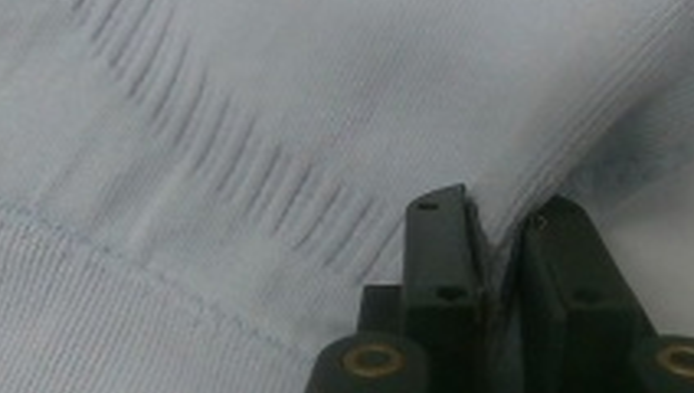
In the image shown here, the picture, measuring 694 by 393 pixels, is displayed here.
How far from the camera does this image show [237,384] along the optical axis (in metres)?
0.115

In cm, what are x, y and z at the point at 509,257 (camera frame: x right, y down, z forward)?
(2.2, 0.8, 9.6)

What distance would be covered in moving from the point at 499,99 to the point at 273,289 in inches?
1.93

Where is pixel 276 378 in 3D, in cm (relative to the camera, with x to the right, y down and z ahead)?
(-1.1, 2.9, 11.3)

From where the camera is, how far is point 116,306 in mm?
130

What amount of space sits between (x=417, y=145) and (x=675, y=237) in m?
0.047

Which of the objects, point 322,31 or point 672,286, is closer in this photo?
point 672,286

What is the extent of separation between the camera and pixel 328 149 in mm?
130

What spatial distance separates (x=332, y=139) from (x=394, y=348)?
6.5 centimetres

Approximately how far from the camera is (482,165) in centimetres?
10.7

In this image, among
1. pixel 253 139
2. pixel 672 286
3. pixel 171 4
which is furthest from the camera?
pixel 171 4

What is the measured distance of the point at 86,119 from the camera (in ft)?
0.503

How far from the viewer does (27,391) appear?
12.6 cm

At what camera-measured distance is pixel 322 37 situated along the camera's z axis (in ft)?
0.458

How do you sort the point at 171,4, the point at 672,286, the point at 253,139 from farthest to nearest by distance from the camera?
the point at 171,4 > the point at 253,139 > the point at 672,286

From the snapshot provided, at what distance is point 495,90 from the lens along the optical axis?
4.47 inches

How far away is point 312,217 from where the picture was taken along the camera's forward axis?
0.413 ft

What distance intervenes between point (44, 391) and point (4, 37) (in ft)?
0.291

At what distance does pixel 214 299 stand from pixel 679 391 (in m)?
0.082

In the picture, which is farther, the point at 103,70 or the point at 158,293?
the point at 103,70

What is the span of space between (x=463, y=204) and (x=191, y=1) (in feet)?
0.288

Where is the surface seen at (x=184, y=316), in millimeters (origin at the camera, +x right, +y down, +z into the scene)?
(-27, 21, 125)

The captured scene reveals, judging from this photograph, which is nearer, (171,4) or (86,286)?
(86,286)
